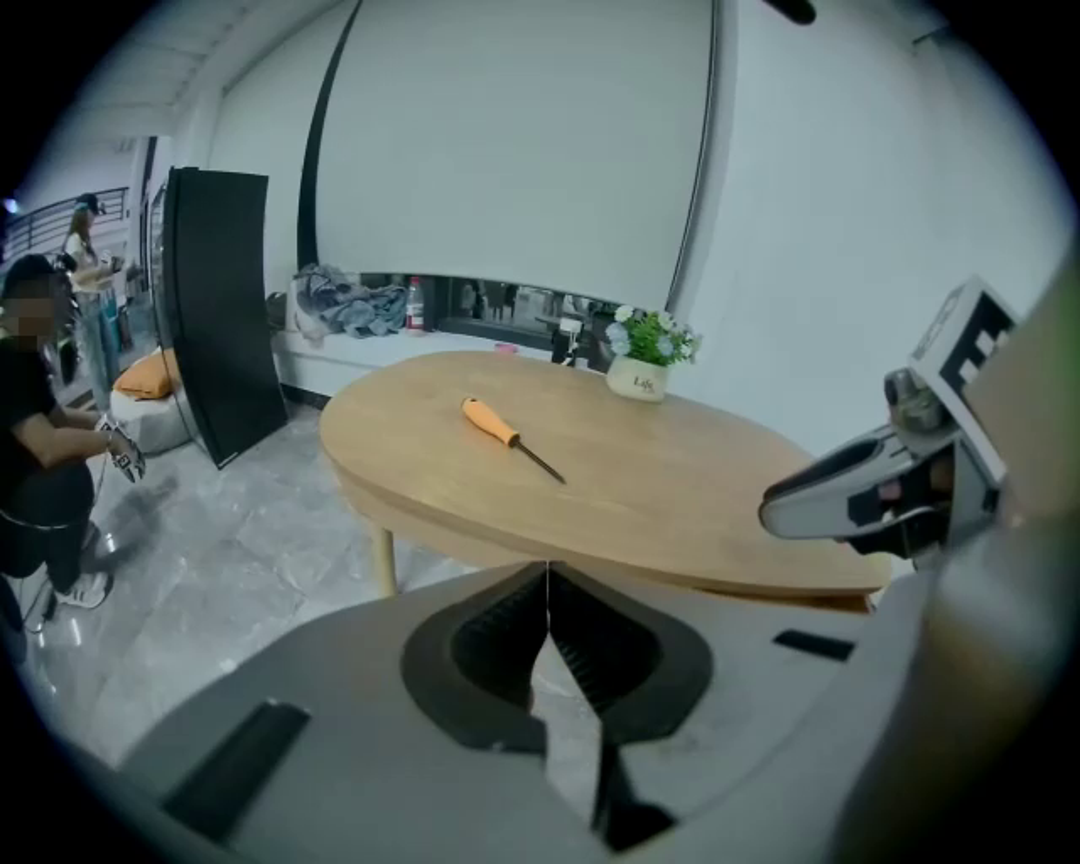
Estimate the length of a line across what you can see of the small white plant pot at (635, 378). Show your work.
Physical span ≈ 12.0 cm
Edges: (609, 372), (666, 387)
Span in pixels = √((666 - 609)² + (387 - 372)²) = 59 px
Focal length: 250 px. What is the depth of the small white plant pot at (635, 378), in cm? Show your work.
Distance from the camera = focal length · physical span / span in pixels = 250 · 12.0 / 59 = 50.8 cm
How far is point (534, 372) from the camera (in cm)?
52.3
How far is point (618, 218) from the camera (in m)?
0.629
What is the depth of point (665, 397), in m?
0.551
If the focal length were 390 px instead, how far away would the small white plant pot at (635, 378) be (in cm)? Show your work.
Distance from the camera = focal length · physical span / span in pixels = 390 · 12.0 / 59 = 79.3 cm
